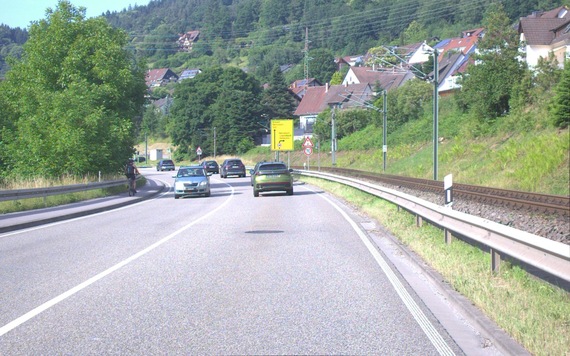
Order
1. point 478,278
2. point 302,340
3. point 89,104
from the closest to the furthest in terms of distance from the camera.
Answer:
point 302,340 < point 478,278 < point 89,104

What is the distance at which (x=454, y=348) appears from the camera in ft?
26.9

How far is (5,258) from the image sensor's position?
15831 mm

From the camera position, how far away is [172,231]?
21760 mm

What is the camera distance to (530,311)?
30.2 ft

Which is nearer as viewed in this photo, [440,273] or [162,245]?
[440,273]

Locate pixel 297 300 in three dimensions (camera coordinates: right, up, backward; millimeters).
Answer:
(158, -1333, -10838)

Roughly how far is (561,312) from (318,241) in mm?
9938

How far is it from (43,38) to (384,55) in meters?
20.1

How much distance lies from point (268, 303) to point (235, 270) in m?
3.15

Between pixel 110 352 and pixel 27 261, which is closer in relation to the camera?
pixel 110 352

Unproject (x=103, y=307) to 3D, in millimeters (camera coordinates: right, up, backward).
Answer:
(-1829, -1343, -10348)

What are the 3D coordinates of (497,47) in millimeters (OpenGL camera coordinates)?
(14676, 8605, -69638)

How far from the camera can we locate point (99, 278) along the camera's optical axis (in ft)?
42.7

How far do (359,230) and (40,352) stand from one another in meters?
13.7

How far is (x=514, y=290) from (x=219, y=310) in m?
3.02

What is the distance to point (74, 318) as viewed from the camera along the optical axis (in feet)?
31.6

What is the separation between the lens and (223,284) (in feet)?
40.3

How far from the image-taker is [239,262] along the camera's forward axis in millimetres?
14872

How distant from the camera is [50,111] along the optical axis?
5078 cm

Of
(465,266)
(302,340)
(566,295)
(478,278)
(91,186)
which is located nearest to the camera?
(302,340)

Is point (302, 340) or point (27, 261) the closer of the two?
point (302, 340)

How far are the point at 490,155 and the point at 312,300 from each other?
52.5m
